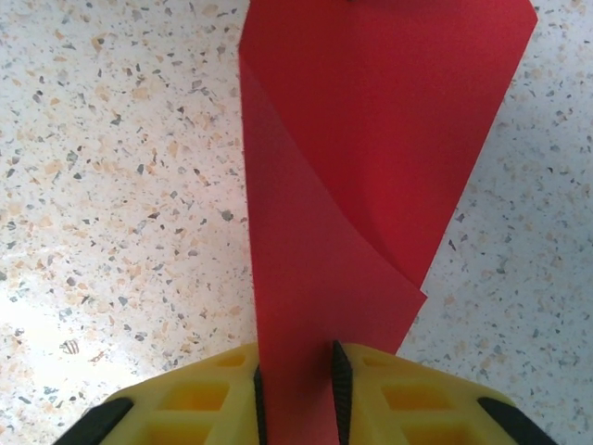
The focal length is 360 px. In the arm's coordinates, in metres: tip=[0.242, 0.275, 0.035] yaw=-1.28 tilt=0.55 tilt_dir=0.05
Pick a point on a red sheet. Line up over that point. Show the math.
Red sheet: pixel (373, 96)
Where the gripper would land: (303, 361)
Gap right in the image ≈ 0.028 m
Gap up in the image ≈ 0.080 m
Image right, in the arm's axes = (cos(yaw), sin(yaw)) = (cos(-1.28), sin(-1.28)) = (0.287, -0.958)
Image up, in the arm's axes = (-sin(yaw), cos(yaw)) = (0.958, 0.287)
Move = gap right * image right + gap up * image up = 0.028 * (0.287, -0.958) + 0.080 * (0.958, 0.287) = (0.085, -0.004) m
Target = tip + move = (0.242, 0.275) + (0.085, -0.004) = (0.327, 0.271) m
Distance to move = sqrt(0.085^2 + (-0.004)^2) = 0.085 m
Lined up to begin with (within 0.02 m)? 0.085 >= 0.02, so no
